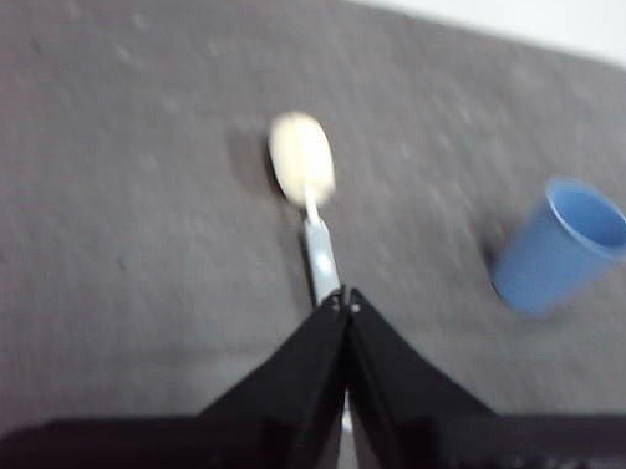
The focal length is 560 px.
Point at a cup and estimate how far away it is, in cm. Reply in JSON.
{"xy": [575, 235], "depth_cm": 44.2}
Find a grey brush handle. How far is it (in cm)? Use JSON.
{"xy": [320, 274], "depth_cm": 43.0}
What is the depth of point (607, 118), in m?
0.922
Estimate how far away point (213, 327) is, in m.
0.385
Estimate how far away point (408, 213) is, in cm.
55.7
